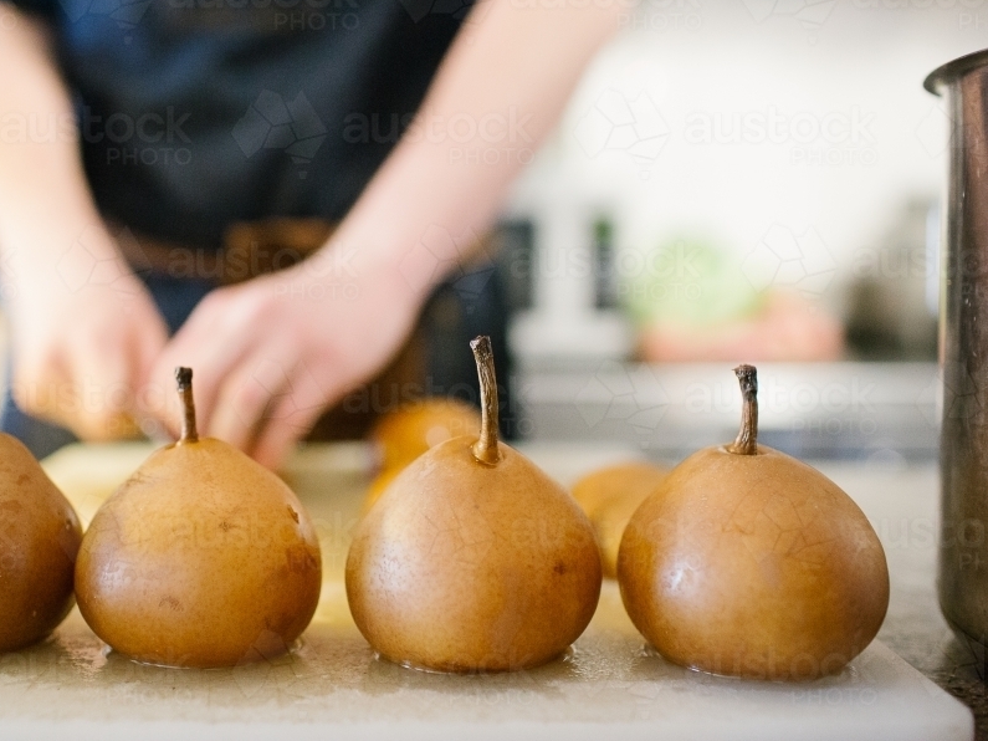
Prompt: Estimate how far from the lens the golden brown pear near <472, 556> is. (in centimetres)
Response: ~36.7 centimetres.

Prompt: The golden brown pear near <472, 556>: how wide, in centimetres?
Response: ~7.3 centimetres.

